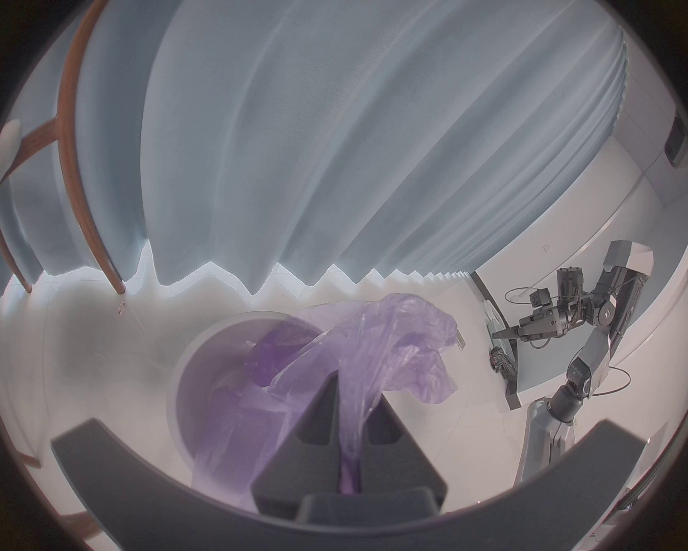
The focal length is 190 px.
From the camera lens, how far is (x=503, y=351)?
112.0cm

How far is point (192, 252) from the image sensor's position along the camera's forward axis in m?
0.338

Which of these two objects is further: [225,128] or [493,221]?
[493,221]

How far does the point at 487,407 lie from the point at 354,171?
4.307 ft

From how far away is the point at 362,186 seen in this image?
0.290m

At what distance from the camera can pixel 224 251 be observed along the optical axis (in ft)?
1.239

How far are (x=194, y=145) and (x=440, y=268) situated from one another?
1.296 m

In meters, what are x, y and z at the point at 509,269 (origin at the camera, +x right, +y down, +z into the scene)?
(1.802, -0.080, 1.615)

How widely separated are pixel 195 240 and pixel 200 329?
220mm

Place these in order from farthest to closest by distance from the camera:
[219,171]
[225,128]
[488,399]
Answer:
[488,399] > [219,171] > [225,128]

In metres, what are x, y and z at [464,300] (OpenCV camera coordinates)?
(1.001, 0.202, 1.379)

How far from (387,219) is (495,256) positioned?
77.04 inches

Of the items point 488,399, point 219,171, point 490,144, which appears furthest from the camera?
point 488,399

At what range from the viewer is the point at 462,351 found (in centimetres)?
91.9

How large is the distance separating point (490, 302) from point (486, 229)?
1345mm

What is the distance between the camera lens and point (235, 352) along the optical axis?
0.789 feet

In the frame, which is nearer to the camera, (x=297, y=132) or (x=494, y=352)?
(x=297, y=132)

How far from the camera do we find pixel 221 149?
0.207m

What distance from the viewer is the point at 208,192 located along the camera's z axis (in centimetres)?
25.8

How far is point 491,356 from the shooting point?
1.087 metres

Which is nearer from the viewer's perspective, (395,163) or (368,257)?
(395,163)

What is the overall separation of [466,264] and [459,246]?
0.691 meters

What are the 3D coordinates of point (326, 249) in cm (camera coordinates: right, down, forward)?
(-3.8, -5.9, 40.0)
